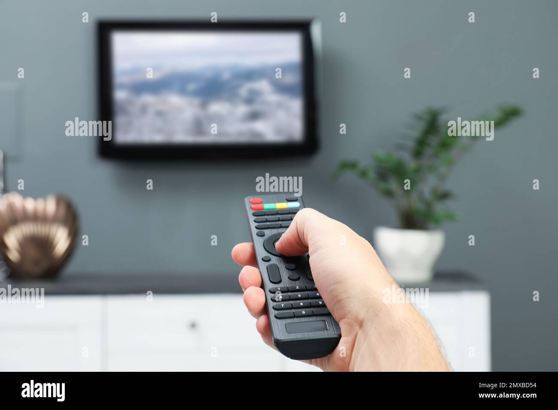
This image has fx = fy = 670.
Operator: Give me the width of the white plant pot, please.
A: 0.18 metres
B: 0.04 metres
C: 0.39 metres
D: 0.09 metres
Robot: A: 0.18 metres
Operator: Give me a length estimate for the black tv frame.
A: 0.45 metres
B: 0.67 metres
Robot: B: 0.67 metres
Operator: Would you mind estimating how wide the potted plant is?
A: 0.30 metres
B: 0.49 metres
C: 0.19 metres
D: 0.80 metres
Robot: B: 0.49 metres
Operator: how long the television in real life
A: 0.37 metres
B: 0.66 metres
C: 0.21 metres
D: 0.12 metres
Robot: B: 0.66 metres
